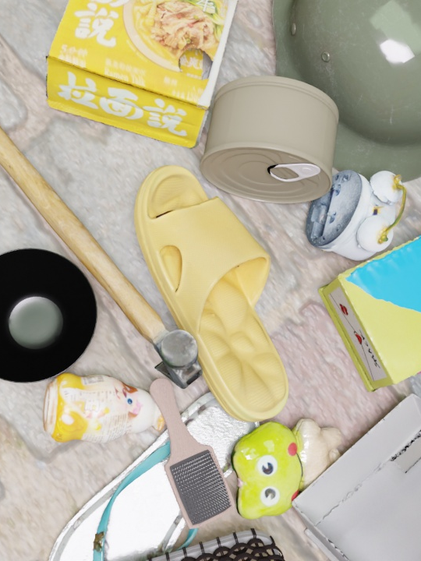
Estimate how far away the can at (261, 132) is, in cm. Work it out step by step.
Edge pixels: (206, 139), (336, 139)
True size across the line of sight ~ 12.6 cm
Apparent size = 336 - 206 = 130 px
Focal length ~ 720 px
Distance = focal length * true size / apparent size = 720 * 12.6 / 130 = 69.8 cm
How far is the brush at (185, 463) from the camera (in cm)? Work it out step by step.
Edge pixels: (157, 378), (212, 519)
True size across the line of sight ~ 13.6 cm
Apparent size = sqrt((212 - 157)**2 + (519 - 378)**2) = 151 px
Distance = focal length * true size / apparent size = 720 * 13.6 / 151 = 64.8 cm
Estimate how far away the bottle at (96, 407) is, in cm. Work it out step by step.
Edge pixels: (43, 413), (161, 413)
True size across the line of sight ~ 10.8 cm
Apparent size = 161 - 43 = 118 px
Distance = focal length * true size / apparent size = 720 * 10.8 / 118 = 65.9 cm
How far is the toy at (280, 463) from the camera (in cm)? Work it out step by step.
Edge pixels: (231, 455), (339, 454)
True size across the line of sight ~ 10.1 cm
Apparent size = sqrt((339 - 231)**2 + (455 - 454)**2) = 108 px
Distance = focal length * true size / apparent size = 720 * 10.1 / 108 = 67.3 cm
